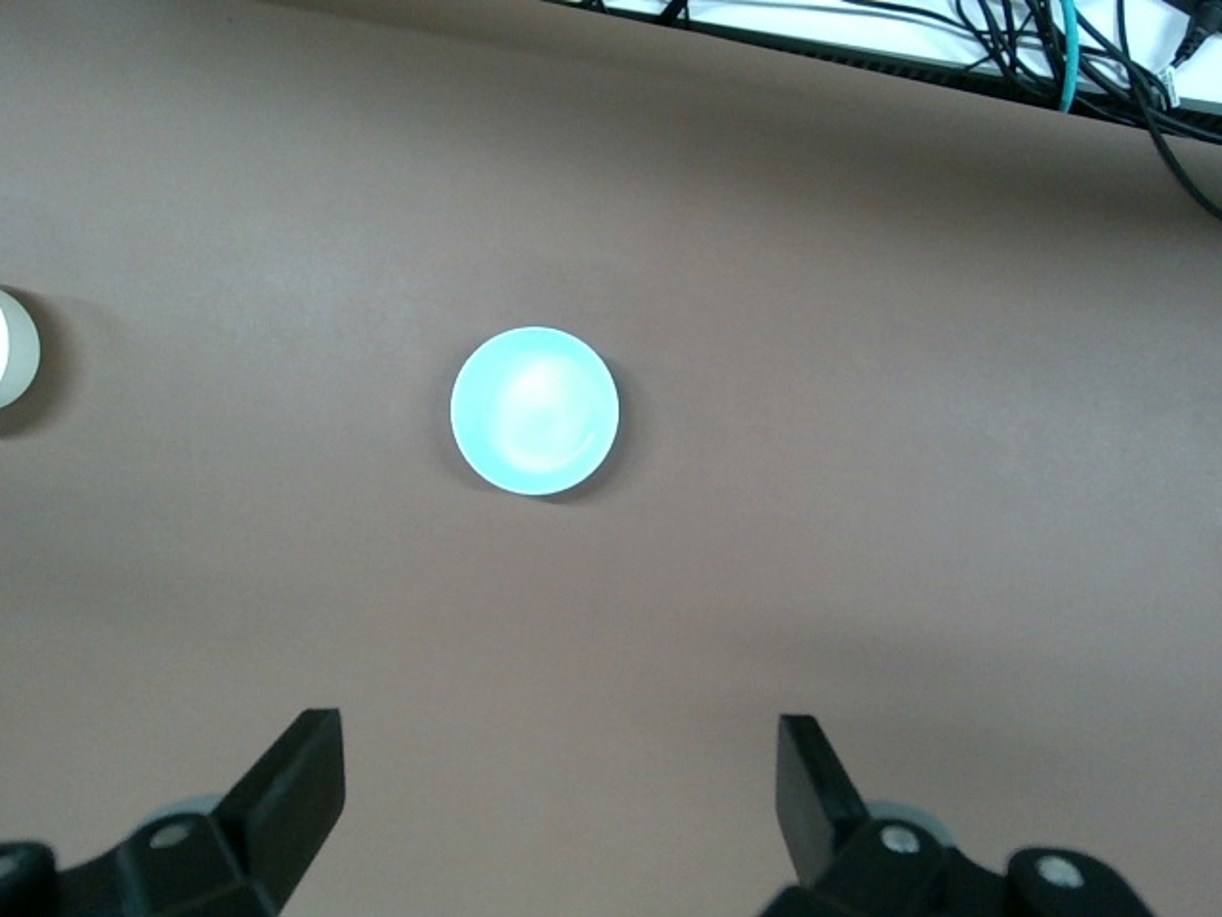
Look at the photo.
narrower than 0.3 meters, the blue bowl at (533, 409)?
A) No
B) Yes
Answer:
B)
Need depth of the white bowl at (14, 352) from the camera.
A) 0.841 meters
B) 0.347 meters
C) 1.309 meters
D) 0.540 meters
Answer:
D)
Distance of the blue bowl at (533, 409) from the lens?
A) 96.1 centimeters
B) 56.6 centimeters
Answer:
B)
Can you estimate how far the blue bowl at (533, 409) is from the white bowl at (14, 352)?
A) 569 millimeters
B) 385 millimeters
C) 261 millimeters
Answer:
B)
